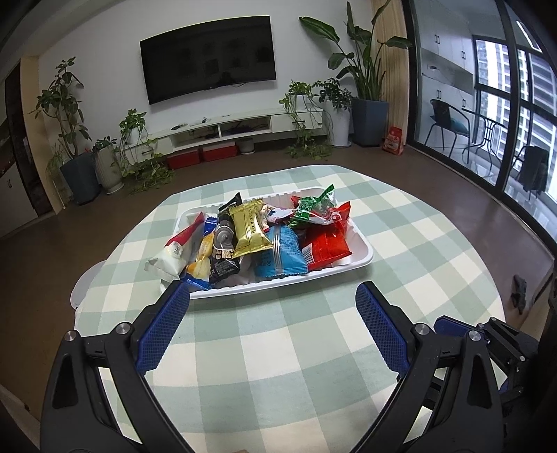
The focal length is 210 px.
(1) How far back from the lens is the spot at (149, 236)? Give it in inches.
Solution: 16
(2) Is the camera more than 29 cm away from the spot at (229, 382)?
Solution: no
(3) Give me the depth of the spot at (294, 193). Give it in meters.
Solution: 0.43
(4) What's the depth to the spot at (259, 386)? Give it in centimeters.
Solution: 18
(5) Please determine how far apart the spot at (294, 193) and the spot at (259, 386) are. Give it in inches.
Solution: 14
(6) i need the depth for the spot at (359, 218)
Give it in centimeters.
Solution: 39
